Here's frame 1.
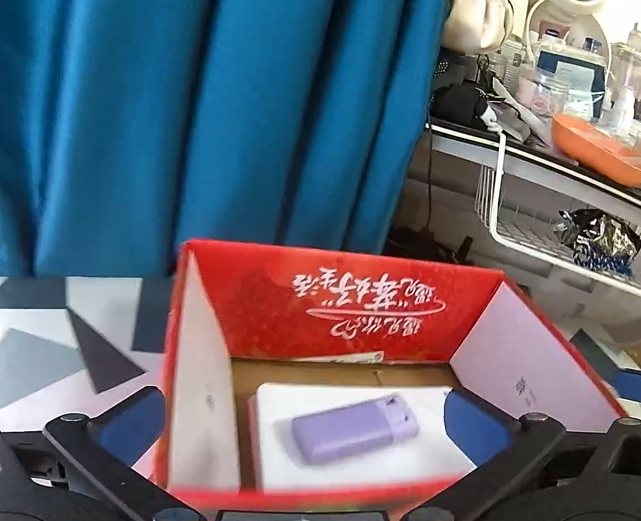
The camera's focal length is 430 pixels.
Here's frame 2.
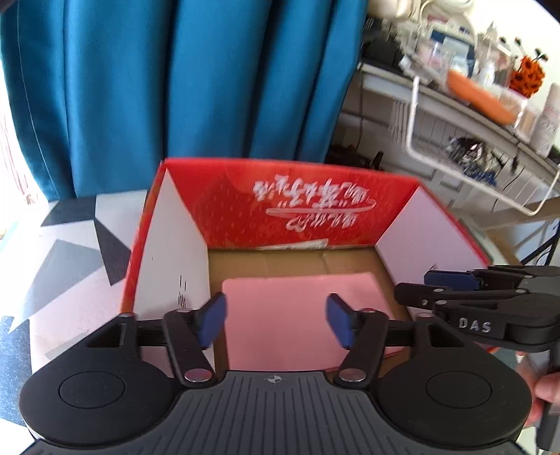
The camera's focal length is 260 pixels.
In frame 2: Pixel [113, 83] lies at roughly 208 millimeters from the camera.
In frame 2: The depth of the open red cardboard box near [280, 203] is 278 millimeters.
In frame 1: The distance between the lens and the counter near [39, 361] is 334 millimeters.
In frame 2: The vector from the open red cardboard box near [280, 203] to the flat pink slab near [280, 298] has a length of 99 millimeters.
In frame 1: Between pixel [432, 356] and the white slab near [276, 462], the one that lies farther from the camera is pixel [432, 356].
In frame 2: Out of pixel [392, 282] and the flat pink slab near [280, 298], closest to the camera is the flat pink slab near [280, 298].
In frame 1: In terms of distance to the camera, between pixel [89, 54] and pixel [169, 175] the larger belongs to pixel [169, 175].
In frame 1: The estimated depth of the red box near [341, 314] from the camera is 384 millimeters.
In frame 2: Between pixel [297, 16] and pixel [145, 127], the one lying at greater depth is pixel [145, 127].
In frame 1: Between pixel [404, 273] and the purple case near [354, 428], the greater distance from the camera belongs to pixel [404, 273].
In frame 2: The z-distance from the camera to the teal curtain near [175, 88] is 255 millimeters.
